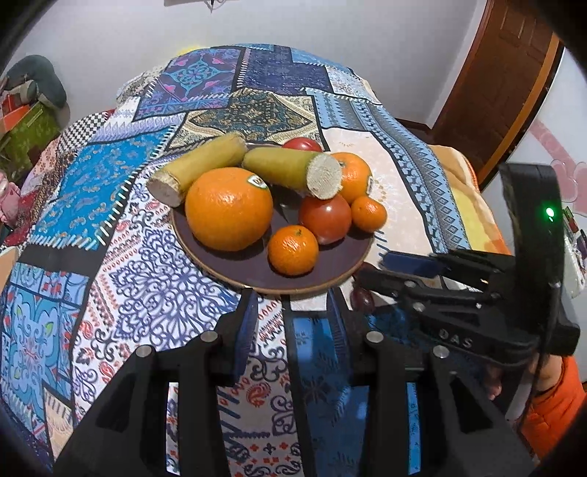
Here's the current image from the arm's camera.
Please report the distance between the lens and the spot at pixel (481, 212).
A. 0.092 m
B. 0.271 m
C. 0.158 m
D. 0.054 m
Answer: B
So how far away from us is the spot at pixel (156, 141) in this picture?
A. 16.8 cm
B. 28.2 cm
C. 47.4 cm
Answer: B
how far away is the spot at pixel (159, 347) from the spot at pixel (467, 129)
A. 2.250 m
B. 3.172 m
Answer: A
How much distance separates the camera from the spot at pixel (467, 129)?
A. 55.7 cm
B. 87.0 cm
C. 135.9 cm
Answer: C
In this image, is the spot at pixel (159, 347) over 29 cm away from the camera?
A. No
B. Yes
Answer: A
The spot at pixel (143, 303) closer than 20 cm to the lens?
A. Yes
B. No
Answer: A
